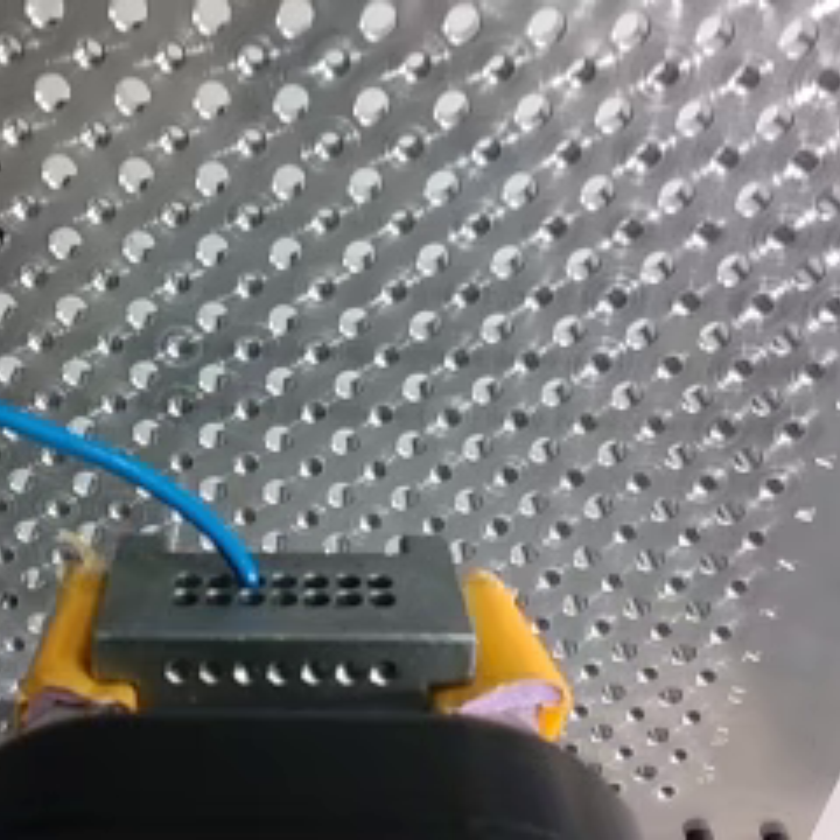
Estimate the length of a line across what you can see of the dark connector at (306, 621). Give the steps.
True size ≈ 4.1 cm
Edges: (92, 621), (470, 621)
Size in pixels = 470 − 92 = 378 px
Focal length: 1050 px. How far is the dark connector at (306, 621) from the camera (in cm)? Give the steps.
Depth = focal length × true size ÷ size in pixels = 1050 × 4.1 ÷ 378 = 11.4 cm
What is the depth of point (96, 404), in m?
0.314
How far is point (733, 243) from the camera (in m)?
0.279
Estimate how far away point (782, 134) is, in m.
0.264
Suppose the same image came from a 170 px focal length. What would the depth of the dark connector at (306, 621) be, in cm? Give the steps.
Depth = focal length × true size ÷ size in pixels = 170 × 4.1 ÷ 378 = 1.8 cm
